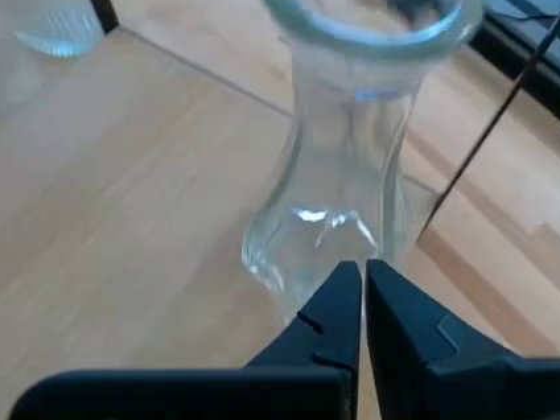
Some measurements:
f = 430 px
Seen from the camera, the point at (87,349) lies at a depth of 0.167 meters.
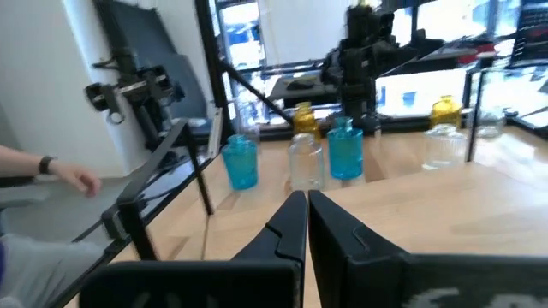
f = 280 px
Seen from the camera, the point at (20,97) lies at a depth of 2.221 meters.
